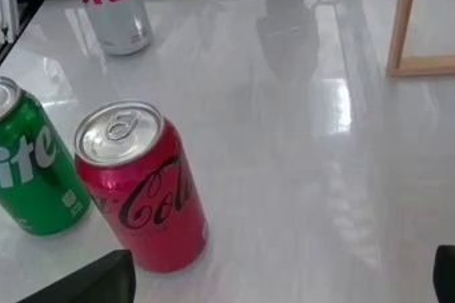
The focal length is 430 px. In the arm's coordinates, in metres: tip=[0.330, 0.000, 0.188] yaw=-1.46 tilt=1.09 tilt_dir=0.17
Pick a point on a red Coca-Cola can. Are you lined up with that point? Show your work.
Red Coca-Cola can: at (132, 167)
Spot straight below the gripper: below the picture
Gap right in the picture ~ -0.082 m
Gap up in the picture ~ 0.116 m
Picture right, in the arm's axes = (cos(yaw), sin(yaw)) = (cos(-1.46), sin(-1.46)) = (0.111, -0.994)
Picture up, in the arm's axes = (-sin(yaw), cos(yaw)) = (0.994, 0.111)
Move = gap right * picture right + gap up * picture up = -0.082 * (0.111, -0.994) + 0.116 * (0.994, 0.111) = (0.106, 0.094) m
Target = tip + move = (0.330, 0.000) + (0.106, 0.094) = (0.436, 0.094) m
Length of the move = sqrt(0.106**2 + 0.094**2) = 0.142 m
Lined up (within 0.02 m)? 0.142 >= 0.02, so no
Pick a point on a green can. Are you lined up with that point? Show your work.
Green can: at (2, 139)
Spot straight below the gripper: below the picture
Gap right in the picture ~ -0.178 m
Gap up in the picture ~ 0.156 m
Picture right, in the arm's axes = (cos(yaw), sin(yaw)) = (cos(-1.46), sin(-1.46)) = (0.111, -0.994)
Picture up, in the arm's axes = (-sin(yaw), cos(yaw)) = (0.994, 0.111)
Move = gap right * picture right + gap up * picture up = -0.178 * (0.111, -0.994) + 0.156 * (0.994, 0.111) = (0.135, 0.194) m
Target = tip + move = (0.330, 0.000) + (0.135, 0.194) = (0.465, 0.194) m
Length of the move = sqrt(0.135**2 + 0.194**2) = 0.236 m
Lined up (within 0.02 m)? 0.236 >= 0.02, so no
